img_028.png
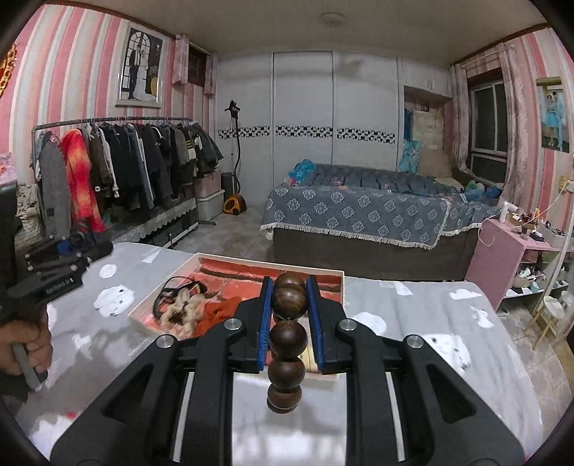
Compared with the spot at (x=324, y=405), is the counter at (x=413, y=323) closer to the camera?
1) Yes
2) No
2)
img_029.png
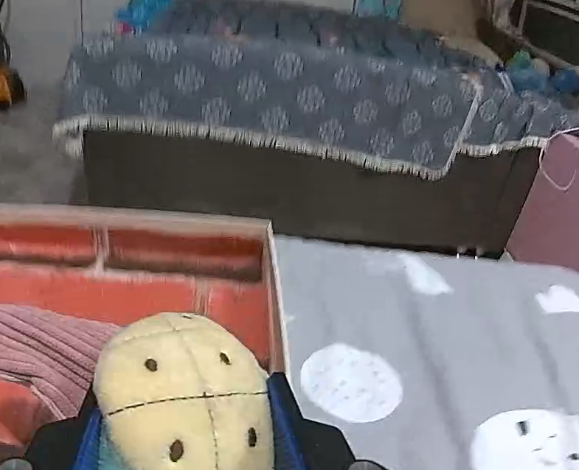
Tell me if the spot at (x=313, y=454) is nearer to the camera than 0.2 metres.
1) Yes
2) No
1)
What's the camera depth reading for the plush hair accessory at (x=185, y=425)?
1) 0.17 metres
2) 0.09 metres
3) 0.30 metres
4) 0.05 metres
2)
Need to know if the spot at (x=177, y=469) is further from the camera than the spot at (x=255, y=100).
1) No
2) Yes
1)
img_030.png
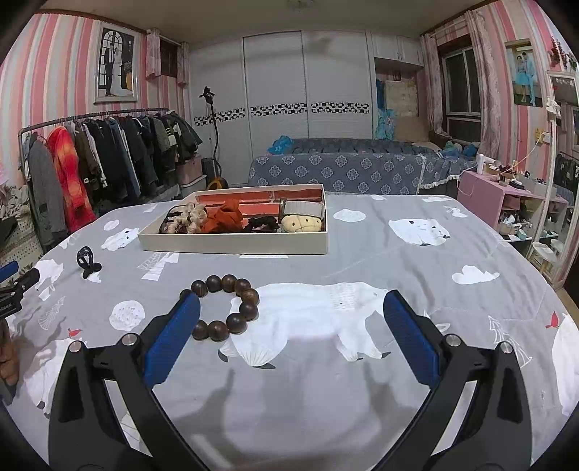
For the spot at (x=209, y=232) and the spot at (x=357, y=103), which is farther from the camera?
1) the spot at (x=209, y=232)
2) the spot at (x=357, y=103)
2)
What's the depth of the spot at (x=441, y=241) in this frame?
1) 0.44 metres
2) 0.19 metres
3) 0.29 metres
3)
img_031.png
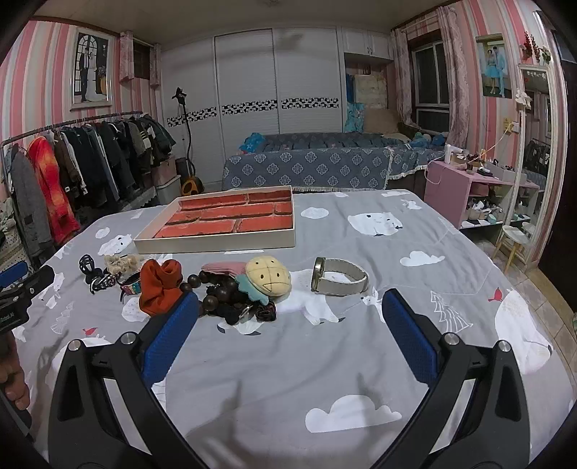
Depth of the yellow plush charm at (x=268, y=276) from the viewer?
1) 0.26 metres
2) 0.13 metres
1)
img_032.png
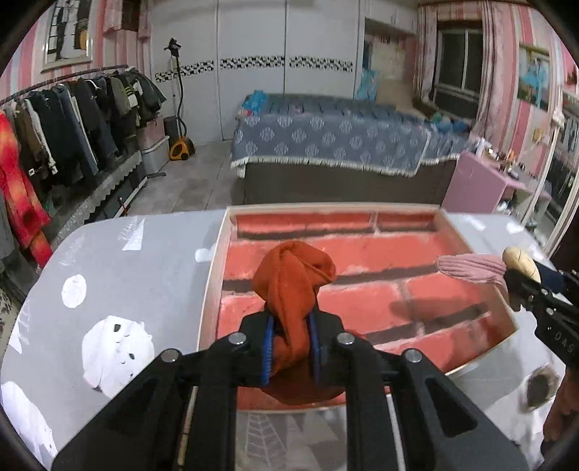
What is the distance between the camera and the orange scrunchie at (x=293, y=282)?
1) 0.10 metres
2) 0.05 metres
1)
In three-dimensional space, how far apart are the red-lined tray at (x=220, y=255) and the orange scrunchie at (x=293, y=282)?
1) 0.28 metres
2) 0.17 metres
2)
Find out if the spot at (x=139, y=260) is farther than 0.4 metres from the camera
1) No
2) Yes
1)
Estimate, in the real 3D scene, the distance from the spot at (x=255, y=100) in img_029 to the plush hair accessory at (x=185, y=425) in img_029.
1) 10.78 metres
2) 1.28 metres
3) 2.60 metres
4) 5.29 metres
2)
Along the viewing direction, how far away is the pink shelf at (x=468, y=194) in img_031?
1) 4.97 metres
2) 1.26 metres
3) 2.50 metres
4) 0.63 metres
2)
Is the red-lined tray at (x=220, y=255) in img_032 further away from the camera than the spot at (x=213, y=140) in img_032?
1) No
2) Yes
1)
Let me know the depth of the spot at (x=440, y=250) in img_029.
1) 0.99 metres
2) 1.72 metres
2)
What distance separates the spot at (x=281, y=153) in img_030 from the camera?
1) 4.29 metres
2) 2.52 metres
2)
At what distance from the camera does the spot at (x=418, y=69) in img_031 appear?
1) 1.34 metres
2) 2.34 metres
2)
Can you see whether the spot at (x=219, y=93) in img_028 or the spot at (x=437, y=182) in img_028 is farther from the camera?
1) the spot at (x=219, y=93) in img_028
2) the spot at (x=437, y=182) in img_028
1)
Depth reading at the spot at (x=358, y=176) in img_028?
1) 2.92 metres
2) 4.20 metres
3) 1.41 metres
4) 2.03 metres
1)
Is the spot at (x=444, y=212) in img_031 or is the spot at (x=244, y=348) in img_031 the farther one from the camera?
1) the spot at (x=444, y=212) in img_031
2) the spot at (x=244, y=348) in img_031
1)
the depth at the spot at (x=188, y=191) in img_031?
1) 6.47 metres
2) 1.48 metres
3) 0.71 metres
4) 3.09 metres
4)
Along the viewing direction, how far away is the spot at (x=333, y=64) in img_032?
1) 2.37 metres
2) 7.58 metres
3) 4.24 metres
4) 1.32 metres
1)
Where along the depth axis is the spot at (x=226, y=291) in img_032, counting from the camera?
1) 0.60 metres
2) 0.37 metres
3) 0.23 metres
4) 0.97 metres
3)
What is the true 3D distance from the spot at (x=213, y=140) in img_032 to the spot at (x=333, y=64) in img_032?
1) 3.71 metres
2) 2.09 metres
2)
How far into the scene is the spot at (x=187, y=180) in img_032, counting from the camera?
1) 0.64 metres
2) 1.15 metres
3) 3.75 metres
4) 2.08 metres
4)
